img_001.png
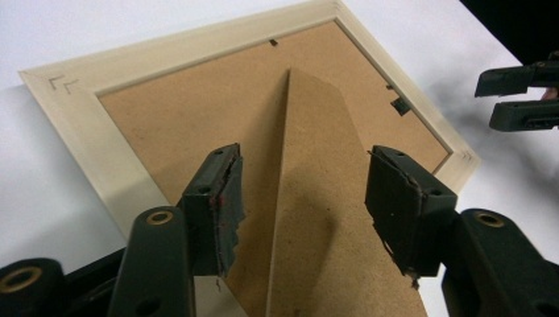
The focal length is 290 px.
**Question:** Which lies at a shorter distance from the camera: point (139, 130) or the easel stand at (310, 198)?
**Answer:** That's the easel stand at (310, 198).

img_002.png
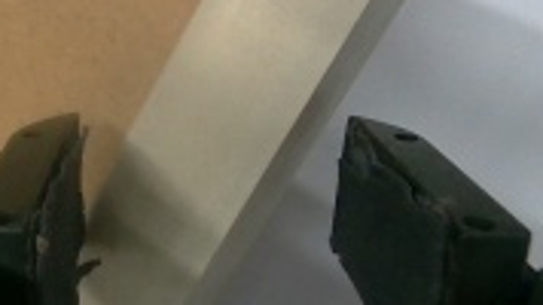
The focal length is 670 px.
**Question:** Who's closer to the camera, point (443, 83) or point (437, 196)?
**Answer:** Point (437, 196) is closest.

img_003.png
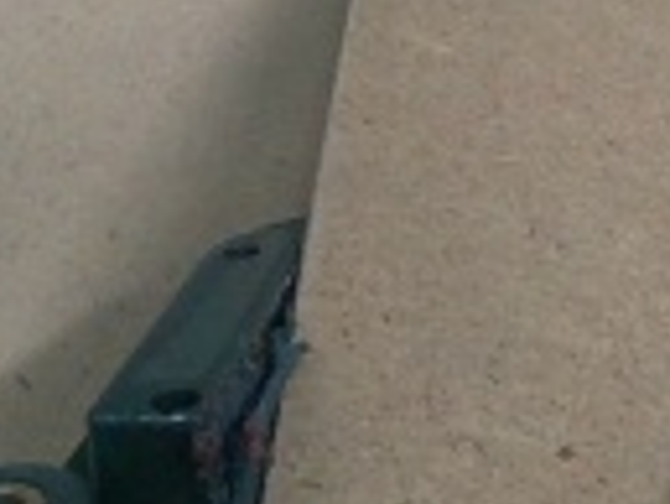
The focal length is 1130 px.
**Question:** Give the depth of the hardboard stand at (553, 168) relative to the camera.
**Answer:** Its depth is about 10.1cm.

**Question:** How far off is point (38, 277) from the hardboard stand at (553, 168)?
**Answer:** About 6.6cm.

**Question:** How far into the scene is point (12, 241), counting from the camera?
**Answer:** About 13.9cm from the camera.

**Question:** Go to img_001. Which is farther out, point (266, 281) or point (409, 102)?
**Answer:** Point (409, 102) is further away.

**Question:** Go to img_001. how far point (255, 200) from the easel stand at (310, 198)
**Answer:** It comes to 5.9cm.

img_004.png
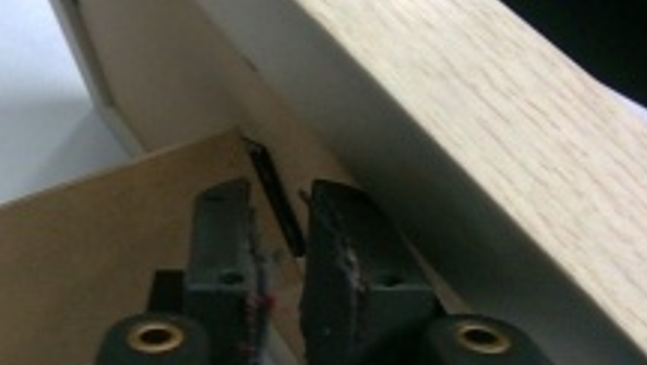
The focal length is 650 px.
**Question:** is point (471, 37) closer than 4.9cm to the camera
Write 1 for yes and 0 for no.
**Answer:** 0

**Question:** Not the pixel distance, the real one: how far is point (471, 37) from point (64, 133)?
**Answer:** Just about 23.6cm.

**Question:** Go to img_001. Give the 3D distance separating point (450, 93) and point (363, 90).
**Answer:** I get 14.2cm.

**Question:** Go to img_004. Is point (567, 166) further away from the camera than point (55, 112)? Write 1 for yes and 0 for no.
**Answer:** 0

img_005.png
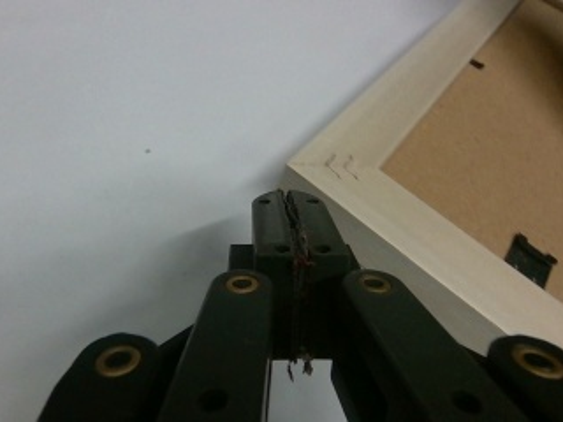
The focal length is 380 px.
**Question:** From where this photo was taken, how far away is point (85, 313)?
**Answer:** Its depth is about 10.2cm.

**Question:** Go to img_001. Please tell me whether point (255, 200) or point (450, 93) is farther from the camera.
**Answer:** The more distant is point (450, 93).

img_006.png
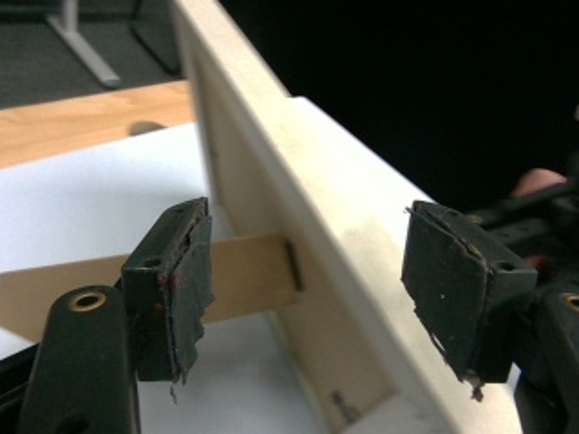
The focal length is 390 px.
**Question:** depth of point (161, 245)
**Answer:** Roughly 8.0cm.

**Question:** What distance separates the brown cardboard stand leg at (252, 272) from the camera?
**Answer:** 20.3cm, roughly.

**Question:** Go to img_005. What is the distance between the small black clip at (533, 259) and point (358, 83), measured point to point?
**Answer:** Just about 10.3cm.

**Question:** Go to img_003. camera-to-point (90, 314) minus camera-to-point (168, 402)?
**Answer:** I'd say 6.2cm.

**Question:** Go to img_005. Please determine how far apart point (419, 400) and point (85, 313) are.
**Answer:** Around 8.9cm, point to point.

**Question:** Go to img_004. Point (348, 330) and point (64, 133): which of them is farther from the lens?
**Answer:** I think point (64, 133).

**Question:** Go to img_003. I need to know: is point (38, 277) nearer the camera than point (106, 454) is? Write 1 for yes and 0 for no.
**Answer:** 0

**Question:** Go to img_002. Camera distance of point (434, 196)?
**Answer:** Maybe 8.2cm.

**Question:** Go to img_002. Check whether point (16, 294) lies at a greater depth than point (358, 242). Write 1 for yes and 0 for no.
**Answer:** 0

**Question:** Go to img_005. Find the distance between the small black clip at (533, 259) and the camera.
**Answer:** Approximately 15.1cm.

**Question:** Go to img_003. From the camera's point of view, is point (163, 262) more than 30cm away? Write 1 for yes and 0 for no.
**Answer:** 0

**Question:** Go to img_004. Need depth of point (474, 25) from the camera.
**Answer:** Roughly 10.9cm.

